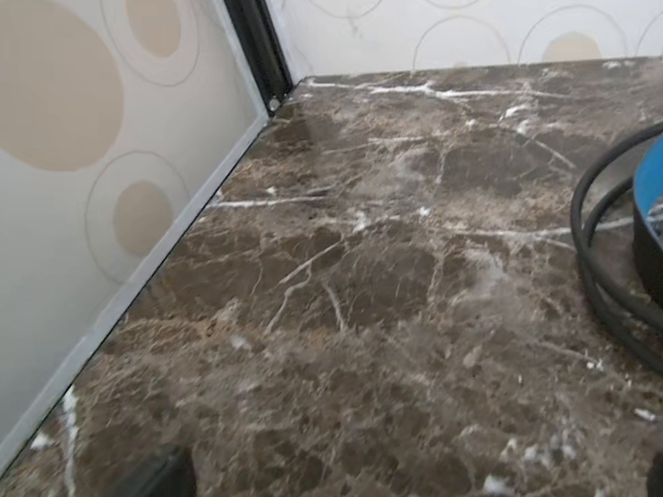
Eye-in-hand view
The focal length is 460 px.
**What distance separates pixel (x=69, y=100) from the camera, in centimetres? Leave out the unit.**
35.1

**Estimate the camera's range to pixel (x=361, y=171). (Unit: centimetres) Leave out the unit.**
35.1

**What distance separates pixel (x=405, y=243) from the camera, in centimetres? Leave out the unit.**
28.6

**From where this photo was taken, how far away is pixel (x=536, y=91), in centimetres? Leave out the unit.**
36.0

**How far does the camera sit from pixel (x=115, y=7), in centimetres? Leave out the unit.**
37.8

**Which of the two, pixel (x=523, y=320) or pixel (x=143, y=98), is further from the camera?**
pixel (x=143, y=98)

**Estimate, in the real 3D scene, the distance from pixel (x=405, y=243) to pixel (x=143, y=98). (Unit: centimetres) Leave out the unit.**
25.5

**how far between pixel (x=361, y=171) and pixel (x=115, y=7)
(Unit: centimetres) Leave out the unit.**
22.1

